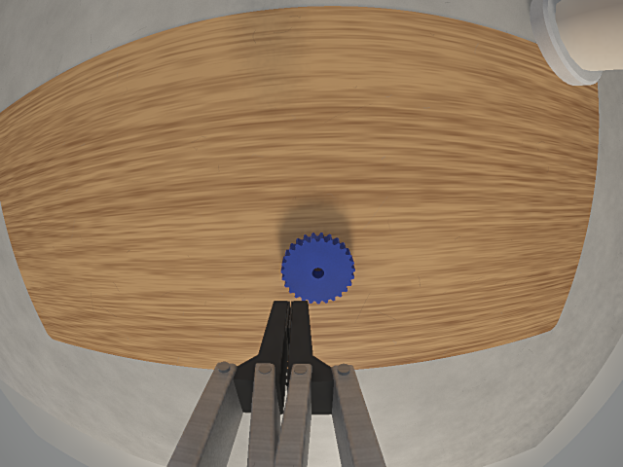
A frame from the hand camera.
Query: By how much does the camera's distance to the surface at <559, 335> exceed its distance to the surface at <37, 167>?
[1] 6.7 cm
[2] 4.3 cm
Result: [1] 6.7 cm
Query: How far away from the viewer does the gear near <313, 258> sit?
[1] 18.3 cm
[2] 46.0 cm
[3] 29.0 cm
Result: [1] 18.3 cm
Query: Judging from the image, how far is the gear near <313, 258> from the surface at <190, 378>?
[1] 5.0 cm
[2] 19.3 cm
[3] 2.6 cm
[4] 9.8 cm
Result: [2] 19.3 cm
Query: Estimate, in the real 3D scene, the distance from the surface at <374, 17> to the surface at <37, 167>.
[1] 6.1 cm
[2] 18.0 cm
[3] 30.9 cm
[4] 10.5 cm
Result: [3] 30.9 cm
